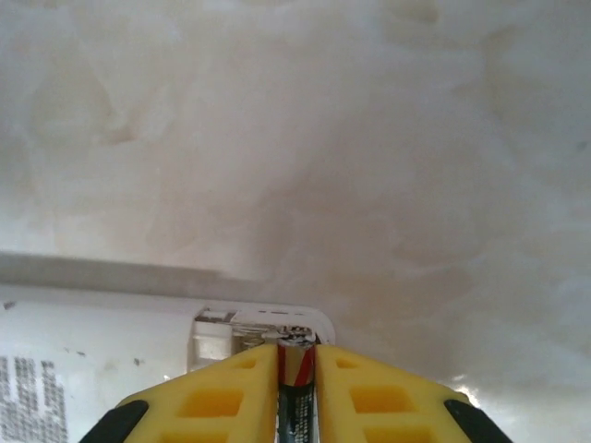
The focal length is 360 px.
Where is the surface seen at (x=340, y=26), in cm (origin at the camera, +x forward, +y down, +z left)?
(9.1, -5.0, -1.1)

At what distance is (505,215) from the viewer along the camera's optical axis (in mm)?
90

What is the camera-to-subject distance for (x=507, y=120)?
3.43 inches

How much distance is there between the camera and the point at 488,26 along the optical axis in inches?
3.36

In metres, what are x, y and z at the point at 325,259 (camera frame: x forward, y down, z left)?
(0.099, 0.009, -0.008)

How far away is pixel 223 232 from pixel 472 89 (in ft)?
0.243

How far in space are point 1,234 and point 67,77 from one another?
0.056 metres

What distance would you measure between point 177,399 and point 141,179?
0.215ft

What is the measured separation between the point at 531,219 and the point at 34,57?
14.6 centimetres

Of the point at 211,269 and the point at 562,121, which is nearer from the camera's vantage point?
the point at 562,121

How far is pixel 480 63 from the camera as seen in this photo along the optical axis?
87 mm

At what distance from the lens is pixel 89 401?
9.7cm

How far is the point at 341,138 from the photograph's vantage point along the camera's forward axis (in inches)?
3.73

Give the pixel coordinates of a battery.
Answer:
(296, 369)

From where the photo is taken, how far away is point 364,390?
0.070 metres

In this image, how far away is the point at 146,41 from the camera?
0.330 feet
